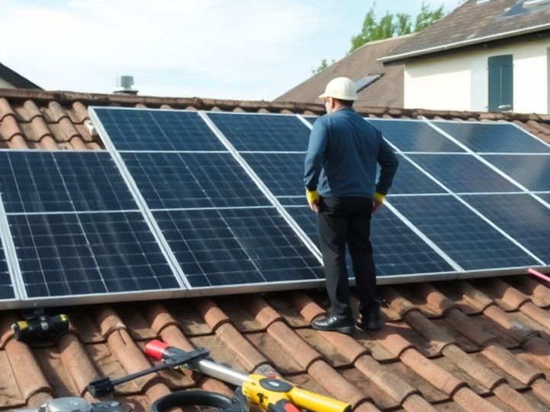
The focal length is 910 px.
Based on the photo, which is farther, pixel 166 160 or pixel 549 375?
pixel 166 160

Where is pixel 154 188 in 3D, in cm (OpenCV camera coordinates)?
(-84, -13, 636)

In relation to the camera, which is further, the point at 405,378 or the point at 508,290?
the point at 508,290

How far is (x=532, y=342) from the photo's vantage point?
5641 mm

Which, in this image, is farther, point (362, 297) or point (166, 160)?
point (166, 160)

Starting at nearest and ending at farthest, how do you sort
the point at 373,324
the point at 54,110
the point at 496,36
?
the point at 373,324 < the point at 54,110 < the point at 496,36

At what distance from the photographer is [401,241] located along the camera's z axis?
650cm

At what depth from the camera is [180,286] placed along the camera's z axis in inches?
209

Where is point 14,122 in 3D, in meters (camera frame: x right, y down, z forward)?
(-2.14, -0.69, 7.47)

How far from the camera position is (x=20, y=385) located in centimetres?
431

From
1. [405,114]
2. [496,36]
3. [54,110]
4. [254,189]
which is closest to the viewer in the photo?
[254,189]

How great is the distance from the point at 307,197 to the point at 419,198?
178 centimetres

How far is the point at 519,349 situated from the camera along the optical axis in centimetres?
557

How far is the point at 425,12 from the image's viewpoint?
6545cm

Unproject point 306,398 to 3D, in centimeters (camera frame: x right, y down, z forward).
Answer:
(15, 92, 434)

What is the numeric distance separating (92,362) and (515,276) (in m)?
3.35

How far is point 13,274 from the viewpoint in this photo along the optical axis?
5.05 meters

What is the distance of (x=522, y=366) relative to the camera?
526 cm

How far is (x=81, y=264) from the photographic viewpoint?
5305 mm

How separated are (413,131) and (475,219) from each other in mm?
2122

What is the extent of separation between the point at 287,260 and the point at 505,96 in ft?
59.2

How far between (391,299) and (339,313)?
2.34 ft

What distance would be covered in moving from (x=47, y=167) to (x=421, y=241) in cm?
270
